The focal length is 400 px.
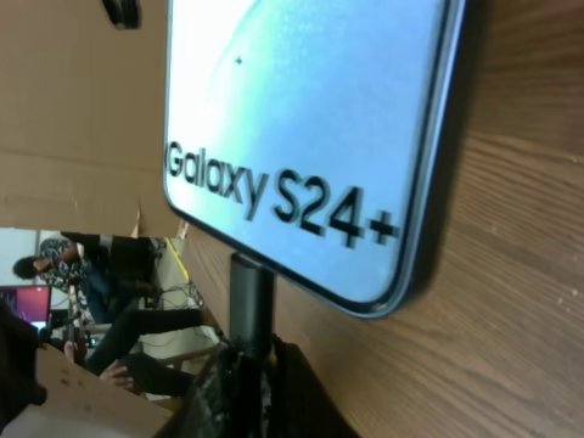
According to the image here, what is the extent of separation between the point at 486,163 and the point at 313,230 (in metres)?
0.31

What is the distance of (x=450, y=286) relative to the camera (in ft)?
1.13

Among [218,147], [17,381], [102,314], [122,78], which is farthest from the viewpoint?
[102,314]

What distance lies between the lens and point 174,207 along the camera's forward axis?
9.9 cm

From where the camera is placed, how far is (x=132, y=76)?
71.0 centimetres

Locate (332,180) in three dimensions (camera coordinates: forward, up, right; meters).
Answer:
(0.060, 0.006, 0.006)

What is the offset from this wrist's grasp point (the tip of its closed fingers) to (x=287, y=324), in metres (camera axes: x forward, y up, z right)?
(0.440, -0.108, 0.000)

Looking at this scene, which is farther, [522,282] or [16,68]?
[16,68]

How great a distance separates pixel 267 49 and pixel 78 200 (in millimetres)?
799

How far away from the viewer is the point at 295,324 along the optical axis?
522 mm

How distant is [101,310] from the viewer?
321.0 centimetres

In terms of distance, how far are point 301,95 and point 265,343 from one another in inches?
1.99

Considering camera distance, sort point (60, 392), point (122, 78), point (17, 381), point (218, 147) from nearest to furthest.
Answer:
1. point (218, 147)
2. point (17, 381)
3. point (60, 392)
4. point (122, 78)

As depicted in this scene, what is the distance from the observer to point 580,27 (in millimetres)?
279

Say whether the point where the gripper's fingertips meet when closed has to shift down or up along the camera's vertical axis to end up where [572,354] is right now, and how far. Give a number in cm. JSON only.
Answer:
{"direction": "down", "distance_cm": 5.5}

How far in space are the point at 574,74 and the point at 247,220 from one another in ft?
0.99

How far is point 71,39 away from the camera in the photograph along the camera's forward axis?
2.096ft

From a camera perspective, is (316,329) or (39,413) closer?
(39,413)

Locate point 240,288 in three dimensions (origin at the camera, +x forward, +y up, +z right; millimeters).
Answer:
(82, -15, -11)

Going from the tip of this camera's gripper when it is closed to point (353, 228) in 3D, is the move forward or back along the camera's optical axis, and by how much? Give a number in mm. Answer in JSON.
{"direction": "back", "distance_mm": 37}

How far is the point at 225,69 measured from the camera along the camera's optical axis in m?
0.08

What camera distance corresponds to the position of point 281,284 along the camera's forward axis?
55.7 cm

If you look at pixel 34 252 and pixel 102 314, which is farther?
pixel 34 252

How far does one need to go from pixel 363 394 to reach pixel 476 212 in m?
0.22

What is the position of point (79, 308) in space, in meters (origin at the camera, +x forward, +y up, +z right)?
(3.021, -0.709, -1.681)

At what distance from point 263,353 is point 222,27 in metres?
0.07

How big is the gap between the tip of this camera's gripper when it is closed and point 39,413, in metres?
0.22
